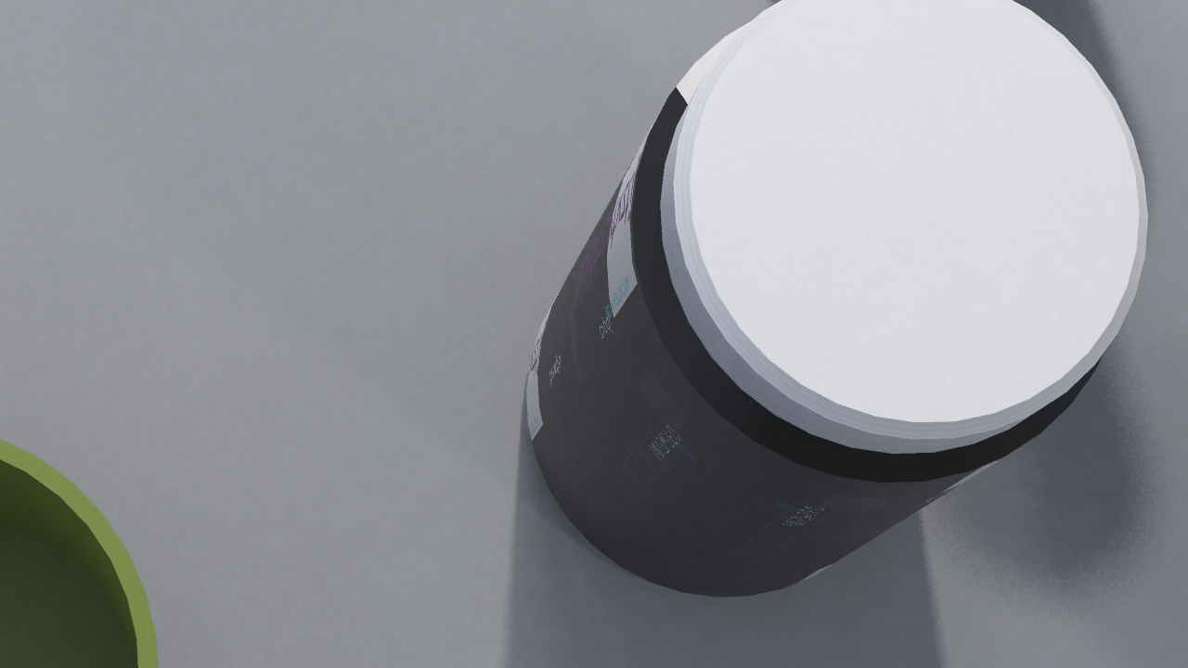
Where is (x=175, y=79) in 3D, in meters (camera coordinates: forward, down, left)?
(0.537, -0.049, 0.081)

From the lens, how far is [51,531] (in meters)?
0.489

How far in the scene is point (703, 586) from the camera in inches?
20.22

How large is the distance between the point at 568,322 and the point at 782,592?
9.0 cm

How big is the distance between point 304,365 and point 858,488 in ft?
0.505

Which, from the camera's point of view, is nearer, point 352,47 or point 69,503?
point 69,503

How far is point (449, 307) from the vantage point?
1.756 feet

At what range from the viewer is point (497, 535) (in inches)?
20.74

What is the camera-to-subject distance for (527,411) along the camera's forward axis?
526mm

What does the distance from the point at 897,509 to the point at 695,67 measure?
0.254 feet

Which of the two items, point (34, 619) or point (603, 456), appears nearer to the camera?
point (603, 456)

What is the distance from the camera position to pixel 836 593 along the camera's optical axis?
534 millimetres

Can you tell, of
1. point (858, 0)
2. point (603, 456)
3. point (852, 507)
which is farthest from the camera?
point (603, 456)

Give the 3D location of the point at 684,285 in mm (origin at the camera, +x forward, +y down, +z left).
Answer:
(391, -7, -13)

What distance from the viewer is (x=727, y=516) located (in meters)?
0.448

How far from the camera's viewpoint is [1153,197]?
0.562 m

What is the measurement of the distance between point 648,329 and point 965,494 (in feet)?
0.502

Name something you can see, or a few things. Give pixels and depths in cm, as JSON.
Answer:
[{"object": "jar", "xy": [835, 288], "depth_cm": 38.6}]
